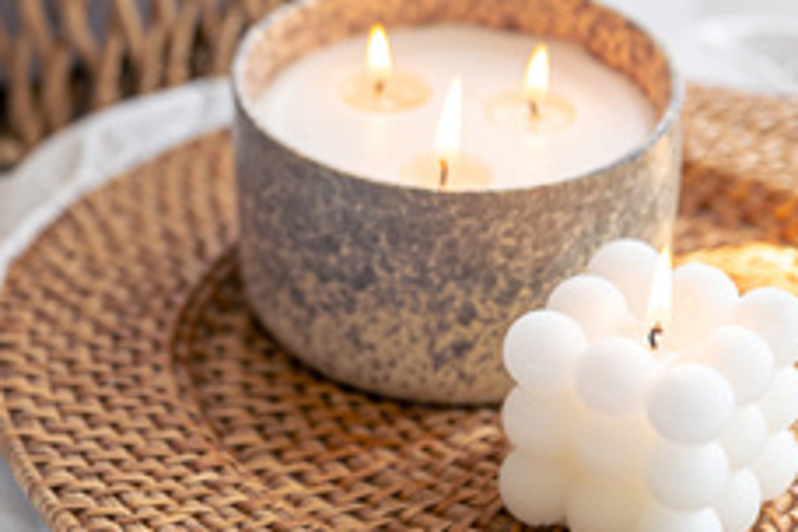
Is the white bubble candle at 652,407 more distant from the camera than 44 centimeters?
Yep

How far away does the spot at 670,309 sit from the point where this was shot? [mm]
709 millimeters

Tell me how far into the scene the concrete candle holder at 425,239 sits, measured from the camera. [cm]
73.0 centimeters

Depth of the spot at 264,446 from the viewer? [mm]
754 millimeters

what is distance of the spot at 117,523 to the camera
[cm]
72.5 centimeters

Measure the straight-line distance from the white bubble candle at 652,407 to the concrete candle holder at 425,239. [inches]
3.0 inches

